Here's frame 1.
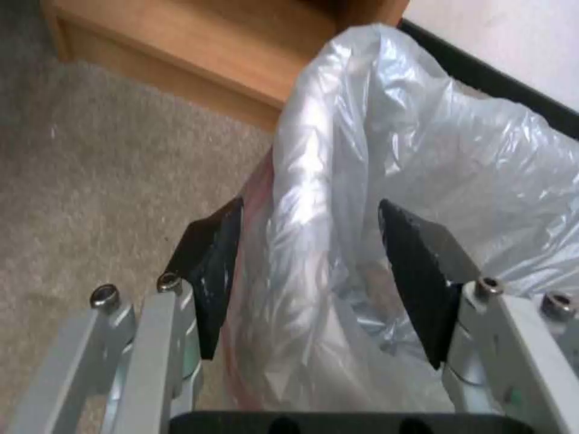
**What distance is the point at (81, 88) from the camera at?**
The point at (81, 88) sits about 39.7 cm away.

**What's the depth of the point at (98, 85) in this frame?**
Close to 40.6 cm.

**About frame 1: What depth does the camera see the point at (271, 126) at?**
About 46.3 cm.

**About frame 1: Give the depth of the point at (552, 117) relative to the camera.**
I'd estimate 73.0 cm.

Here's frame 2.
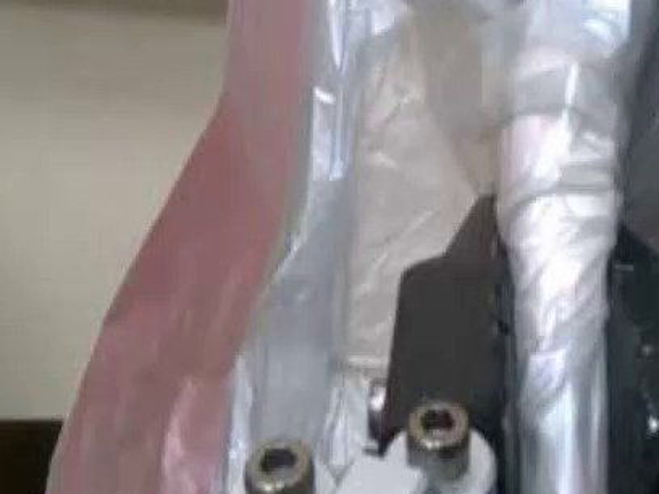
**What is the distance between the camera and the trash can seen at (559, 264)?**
Approximately 10.8 cm.

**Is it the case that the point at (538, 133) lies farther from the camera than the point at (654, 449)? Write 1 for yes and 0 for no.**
1

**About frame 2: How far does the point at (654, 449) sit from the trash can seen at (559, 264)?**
2.8 cm

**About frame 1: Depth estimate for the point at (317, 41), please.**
48.5 cm, roughly.

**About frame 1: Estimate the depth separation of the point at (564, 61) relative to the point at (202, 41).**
The point at (564, 61) is farther by 23.2 cm.

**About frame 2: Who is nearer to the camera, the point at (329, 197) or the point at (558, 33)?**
The point at (558, 33) is in front.

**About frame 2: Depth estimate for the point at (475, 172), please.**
The depth is 13.9 cm.

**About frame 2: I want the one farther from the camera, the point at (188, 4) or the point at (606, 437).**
The point at (188, 4) is farther.

